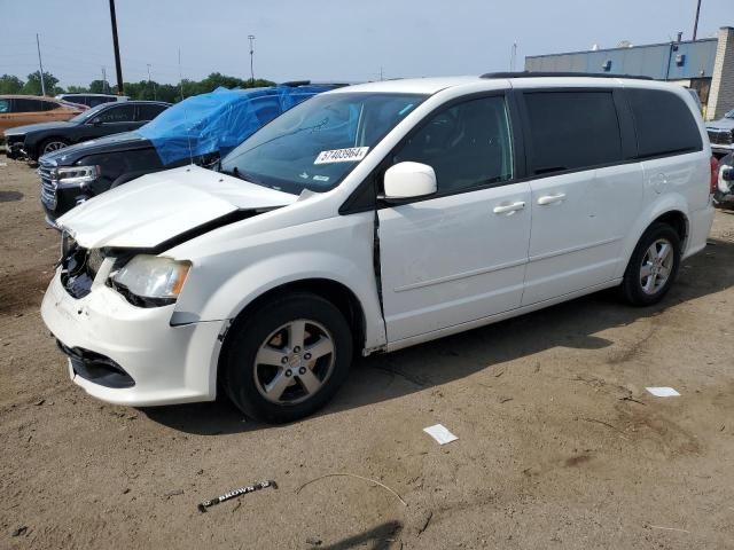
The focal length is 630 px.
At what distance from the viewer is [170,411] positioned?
3.60m

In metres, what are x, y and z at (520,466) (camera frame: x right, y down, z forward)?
(0.76, 0.95, 3.15)

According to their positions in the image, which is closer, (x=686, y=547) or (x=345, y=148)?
(x=686, y=547)

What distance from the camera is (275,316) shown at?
3232 mm

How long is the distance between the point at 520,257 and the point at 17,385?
326 cm

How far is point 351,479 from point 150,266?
1.42m

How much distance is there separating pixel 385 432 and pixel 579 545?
1.15 meters

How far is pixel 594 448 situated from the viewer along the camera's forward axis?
332 centimetres

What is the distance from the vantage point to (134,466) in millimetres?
3117

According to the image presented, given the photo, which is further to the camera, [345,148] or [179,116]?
[179,116]

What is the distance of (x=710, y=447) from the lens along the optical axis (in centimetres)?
336

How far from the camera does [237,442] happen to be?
10.8 feet

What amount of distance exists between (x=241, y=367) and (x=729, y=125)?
13390 millimetres

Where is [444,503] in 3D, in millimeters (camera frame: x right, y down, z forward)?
(349, 1033, 2861)

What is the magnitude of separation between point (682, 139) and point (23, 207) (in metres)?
9.15

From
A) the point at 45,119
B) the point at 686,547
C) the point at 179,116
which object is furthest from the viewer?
the point at 45,119

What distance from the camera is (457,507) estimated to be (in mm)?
2844

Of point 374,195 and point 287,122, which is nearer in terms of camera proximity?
point 374,195

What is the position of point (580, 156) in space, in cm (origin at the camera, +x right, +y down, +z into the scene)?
(151, -84, 447)

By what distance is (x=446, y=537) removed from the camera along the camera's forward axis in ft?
8.70

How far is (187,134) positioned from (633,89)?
5.07m

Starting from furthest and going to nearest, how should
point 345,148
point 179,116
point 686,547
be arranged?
point 179,116
point 345,148
point 686,547

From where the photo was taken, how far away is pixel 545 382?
4.02m
